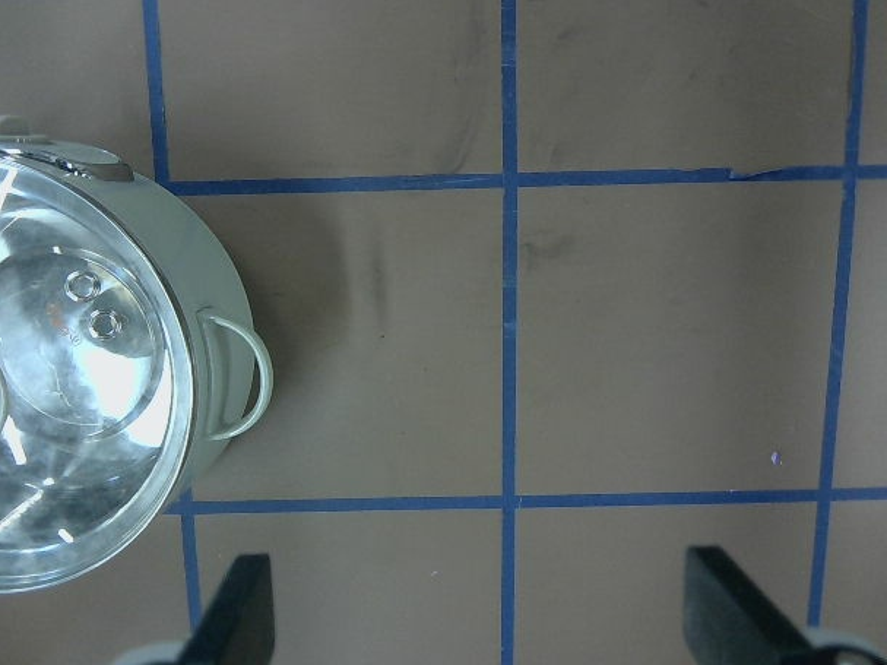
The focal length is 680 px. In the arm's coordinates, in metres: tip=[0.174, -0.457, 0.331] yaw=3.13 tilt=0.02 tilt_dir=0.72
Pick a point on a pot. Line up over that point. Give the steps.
Pot: pixel (108, 350)
Spot straight below the gripper: (448, 344)
Error right in the picture: about -0.219 m
Error up in the picture: about 0.008 m
Picture right, in the arm's axes = (cos(yaw), sin(yaw)) = (cos(3.13), sin(3.13)) = (-1.000, 0.012)
Picture up, in the arm's axes = (-sin(yaw), cos(yaw)) = (-0.012, -1.000)
Move = error right * picture right + error up * picture up = -0.219 * (-1.000, 0.012) + 0.008 * (-0.012, -1.000) = (0.219, -0.011) m
Goal = tip + move = (0.174, -0.457) + (0.219, -0.011) = (0.393, -0.468) m
Length of the move = sqrt(0.219^2 + (-0.011)^2) = 0.219 m
Lined up before moving (within 0.02 m)? 0.219 >= 0.02, so no
